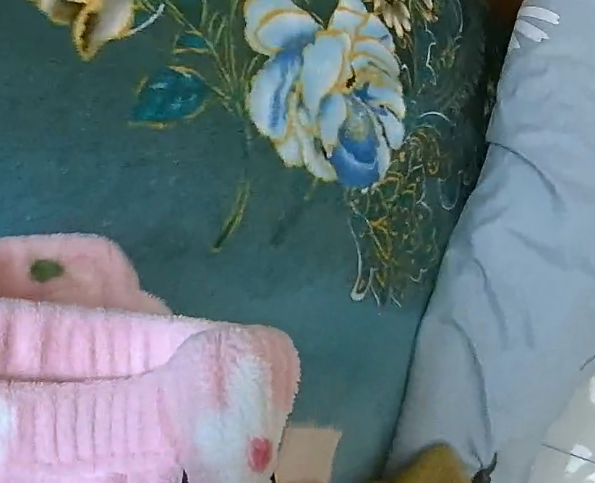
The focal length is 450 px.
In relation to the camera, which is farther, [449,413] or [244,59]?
[449,413]

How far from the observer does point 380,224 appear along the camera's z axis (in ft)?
1.385

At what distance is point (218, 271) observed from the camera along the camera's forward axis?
0.282m

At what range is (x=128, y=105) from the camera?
23.1 centimetres

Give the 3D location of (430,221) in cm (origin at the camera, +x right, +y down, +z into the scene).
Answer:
(15.4, -2.9, 50.3)

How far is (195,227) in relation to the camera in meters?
0.268

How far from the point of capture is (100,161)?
0.220 meters

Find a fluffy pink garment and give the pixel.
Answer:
(22, 434)

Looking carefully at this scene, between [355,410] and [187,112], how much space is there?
31.4cm

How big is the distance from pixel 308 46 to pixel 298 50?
1.4 centimetres

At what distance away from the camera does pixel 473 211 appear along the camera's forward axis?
53.3 centimetres

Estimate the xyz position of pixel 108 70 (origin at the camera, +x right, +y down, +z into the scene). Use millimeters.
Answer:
(-98, -101, 221)

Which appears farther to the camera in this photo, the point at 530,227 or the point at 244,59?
the point at 530,227

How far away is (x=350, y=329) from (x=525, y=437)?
16.65 inches

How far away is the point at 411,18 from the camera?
45.6cm

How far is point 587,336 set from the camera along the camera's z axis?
1.711 ft

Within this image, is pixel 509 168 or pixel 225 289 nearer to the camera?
pixel 225 289

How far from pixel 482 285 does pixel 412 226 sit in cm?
11.6
